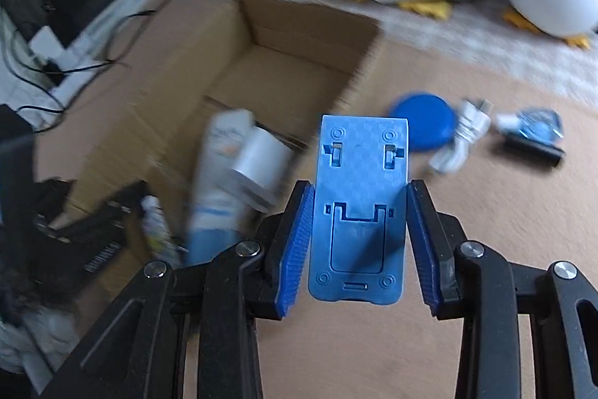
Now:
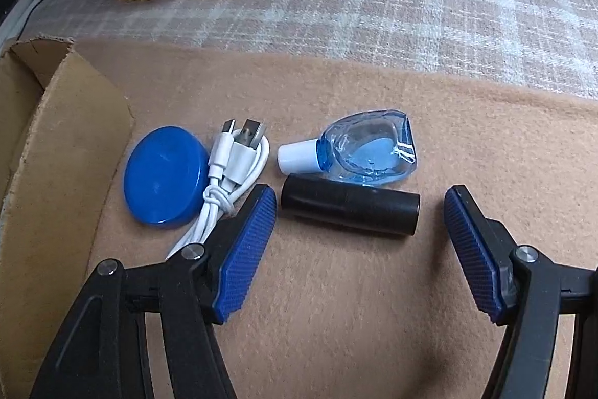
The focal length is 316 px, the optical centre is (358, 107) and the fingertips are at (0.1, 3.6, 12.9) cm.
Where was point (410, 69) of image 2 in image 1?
[552, 92]
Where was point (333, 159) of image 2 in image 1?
[524, 127]
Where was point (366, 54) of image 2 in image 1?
[530, 79]
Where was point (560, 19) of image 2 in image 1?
out of view
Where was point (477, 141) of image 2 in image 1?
[583, 135]
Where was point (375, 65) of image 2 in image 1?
[535, 86]
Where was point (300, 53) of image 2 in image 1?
[494, 70]
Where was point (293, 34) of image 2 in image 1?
[488, 58]
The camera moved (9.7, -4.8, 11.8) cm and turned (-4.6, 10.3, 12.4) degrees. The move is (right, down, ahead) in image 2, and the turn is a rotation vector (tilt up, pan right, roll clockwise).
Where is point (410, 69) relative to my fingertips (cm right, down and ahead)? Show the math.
Same point in image 1: (552, 92)
Lens distortion: too large to triangulate
Estimated depth ~ 16.0 cm
Right of the camera = (x - centre x) * depth / focal length = (410 - 358) * 16.0 / 316 = 2.6 cm
Down from the camera = (y - centre y) * depth / focal length = (69 - 107) * 16.0 / 316 = -1.9 cm
Offset = (right, down, depth) - fingertips = (2.6, -1.9, 16.0) - (0.1, 3.6, 12.9) = (2.5, -5.5, 3.1) cm
Between the fingers? no
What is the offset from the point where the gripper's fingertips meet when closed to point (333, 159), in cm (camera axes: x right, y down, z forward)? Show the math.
Same point in image 1: (524, 127)
Lens distortion: too large to triangulate
Estimated depth ~ 12.4 cm
Right of the camera = (x - centre x) * depth / focal length = (333 - 358) * 12.4 / 316 = -1.0 cm
Down from the camera = (y - centre y) * depth / focal length = (159 - 107) * 12.4 / 316 = 2.0 cm
Offset = (right, down, depth) - fingertips = (-1.0, 2.0, 12.4) - (0.1, 3.6, 12.9) = (-1.1, -1.6, -0.5) cm
Between the fingers? maybe
